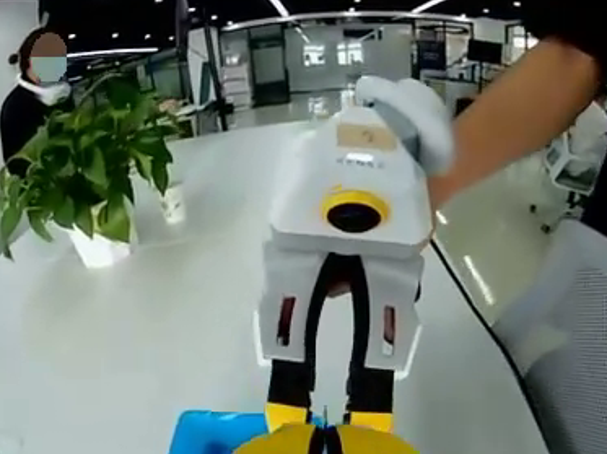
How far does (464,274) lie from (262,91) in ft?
17.154

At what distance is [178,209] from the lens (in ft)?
2.355

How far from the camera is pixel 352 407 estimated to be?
144mm

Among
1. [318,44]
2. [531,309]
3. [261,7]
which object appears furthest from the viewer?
[318,44]

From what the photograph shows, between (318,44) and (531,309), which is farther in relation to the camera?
(318,44)

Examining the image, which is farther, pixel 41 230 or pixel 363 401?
pixel 41 230

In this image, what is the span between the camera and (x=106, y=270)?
57.5 centimetres

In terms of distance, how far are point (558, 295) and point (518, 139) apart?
18.2cm

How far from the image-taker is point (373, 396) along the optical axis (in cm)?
14.7

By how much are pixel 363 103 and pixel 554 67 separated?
0.204m

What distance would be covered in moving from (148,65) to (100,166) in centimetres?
598.4

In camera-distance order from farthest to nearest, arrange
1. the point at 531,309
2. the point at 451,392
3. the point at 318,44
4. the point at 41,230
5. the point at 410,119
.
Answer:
1. the point at 318,44
2. the point at 41,230
3. the point at 531,309
4. the point at 451,392
5. the point at 410,119

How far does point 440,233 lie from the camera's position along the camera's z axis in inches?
84.50

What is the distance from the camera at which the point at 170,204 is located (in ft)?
2.296

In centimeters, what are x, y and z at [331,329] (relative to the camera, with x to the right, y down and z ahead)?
(3.2, 12.0, 38.9)

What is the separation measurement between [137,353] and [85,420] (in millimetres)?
115

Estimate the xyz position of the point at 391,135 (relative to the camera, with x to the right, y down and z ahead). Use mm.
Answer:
(36, -38, 136)

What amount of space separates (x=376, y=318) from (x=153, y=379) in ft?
0.989

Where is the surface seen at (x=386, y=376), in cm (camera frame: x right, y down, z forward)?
(4.0, 7.2, 15.2)

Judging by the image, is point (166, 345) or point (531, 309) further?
point (166, 345)

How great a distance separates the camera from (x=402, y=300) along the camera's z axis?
0.170 metres

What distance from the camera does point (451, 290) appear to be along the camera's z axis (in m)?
0.422

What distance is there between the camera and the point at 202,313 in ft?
1.445
